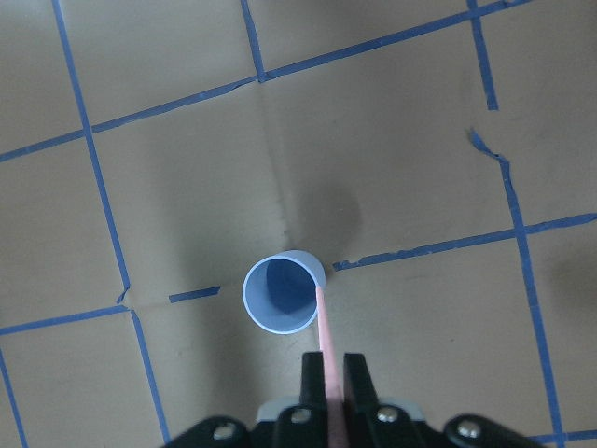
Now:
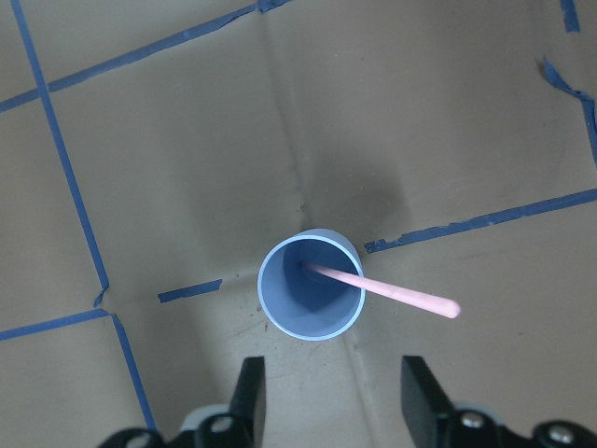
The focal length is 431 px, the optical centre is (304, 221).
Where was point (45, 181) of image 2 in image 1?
[84, 202]
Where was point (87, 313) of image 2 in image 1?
[111, 308]
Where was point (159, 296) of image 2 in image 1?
[170, 297]
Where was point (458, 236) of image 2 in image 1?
[404, 261]
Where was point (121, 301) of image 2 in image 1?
[139, 300]
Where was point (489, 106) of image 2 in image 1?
[429, 163]
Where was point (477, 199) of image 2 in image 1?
[419, 233]
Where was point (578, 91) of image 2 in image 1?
[497, 155]
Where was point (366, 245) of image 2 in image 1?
[334, 265]
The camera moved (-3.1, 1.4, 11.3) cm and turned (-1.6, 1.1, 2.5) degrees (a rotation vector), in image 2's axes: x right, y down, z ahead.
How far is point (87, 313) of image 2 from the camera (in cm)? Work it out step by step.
In image 1: (111, 308)
Lens distortion: small
Corrected for the turn = (111, 308) rotated by (1.6, -1.1, -2.5) degrees = (106, 305)
Shift in x = 106 − 87 = 19 px
Pixels from centre = 106 − 304 = -198 px
Depth = (focal length × move right − pixels from centre × move ahead) / shift = (431 × (-3.1) − (-198) × 11.3) / 19 = (-1336.1 − (-2237.4)) / 19 = 901.3 / 19 = 47.4 cm
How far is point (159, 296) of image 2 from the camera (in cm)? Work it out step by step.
In image 1: (170, 297)
Lens distortion: small
Corrected for the turn = (170, 297) rotated by (1.6, -1.1, -2.5) degrees = (165, 291)
Shift in x = 165 − 159 = 6 px, too small to triangulate
Depth ≈ 45.3 cm
